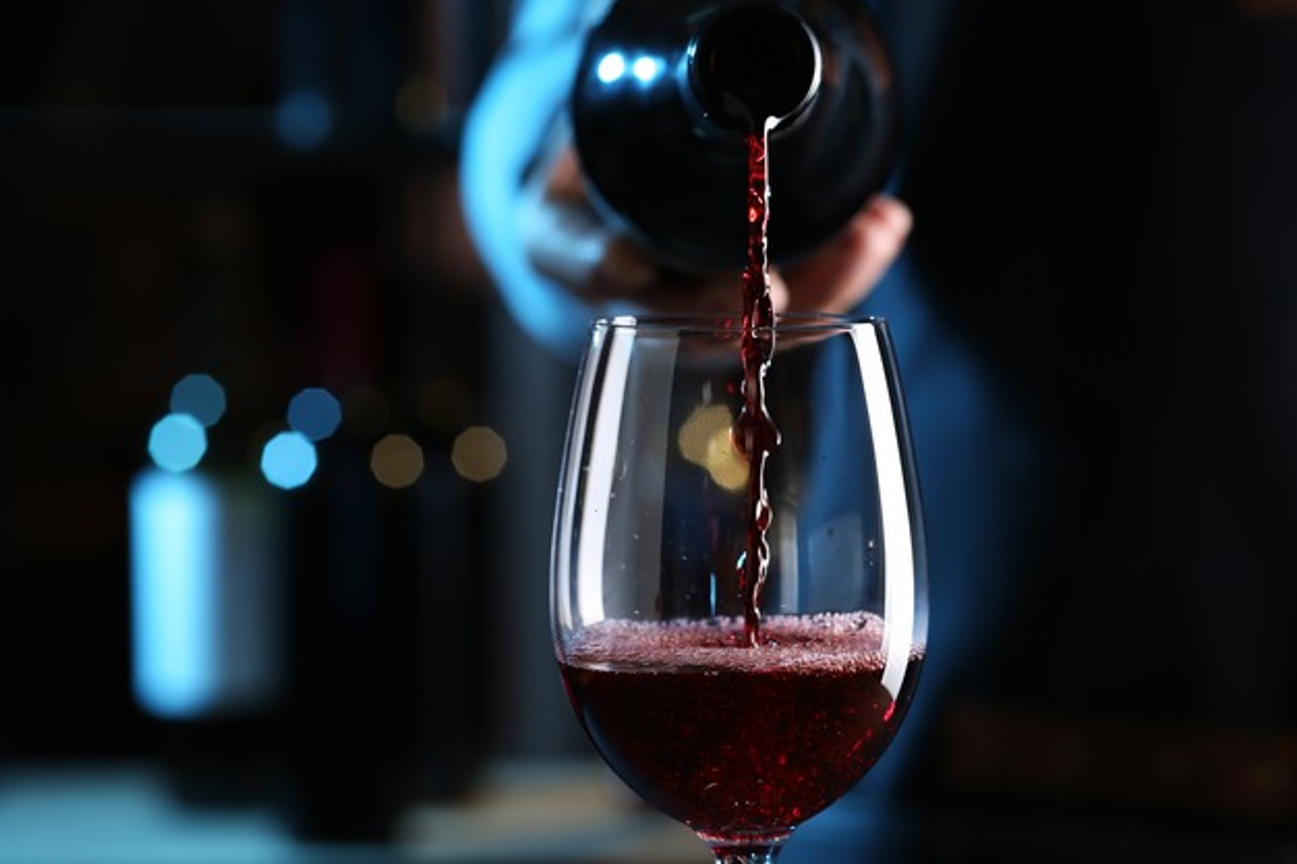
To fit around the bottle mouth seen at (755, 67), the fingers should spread 2.9 cm.
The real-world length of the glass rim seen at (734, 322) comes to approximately 6.5 cm.
